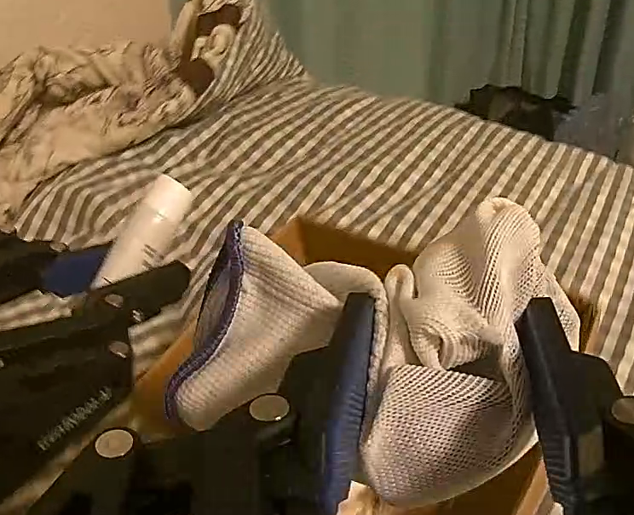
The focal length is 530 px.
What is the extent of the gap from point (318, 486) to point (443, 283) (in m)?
0.063

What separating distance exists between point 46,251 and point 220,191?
368 mm

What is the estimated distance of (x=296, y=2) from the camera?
1.097 m

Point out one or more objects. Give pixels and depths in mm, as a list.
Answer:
- bunched sock (440,343): 112 mm
- tube (147,228): 210 mm

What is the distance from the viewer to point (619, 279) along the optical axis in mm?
408

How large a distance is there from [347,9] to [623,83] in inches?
52.34

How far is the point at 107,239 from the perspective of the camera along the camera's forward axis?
0.477m

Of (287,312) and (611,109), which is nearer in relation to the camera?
(287,312)

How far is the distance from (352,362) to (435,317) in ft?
0.086

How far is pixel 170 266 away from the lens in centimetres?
21.7

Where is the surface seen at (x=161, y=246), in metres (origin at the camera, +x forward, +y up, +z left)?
(0.214, 0.003, 0.066)

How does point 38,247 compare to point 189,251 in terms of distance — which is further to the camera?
point 189,251

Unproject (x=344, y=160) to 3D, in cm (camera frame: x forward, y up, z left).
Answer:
(58.9, 10.9, -3.1)

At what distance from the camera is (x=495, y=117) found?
1.979m

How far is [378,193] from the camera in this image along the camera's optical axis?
1.770ft

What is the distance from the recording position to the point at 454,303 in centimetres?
11.6

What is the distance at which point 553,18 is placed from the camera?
6.138ft

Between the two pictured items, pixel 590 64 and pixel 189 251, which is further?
pixel 590 64
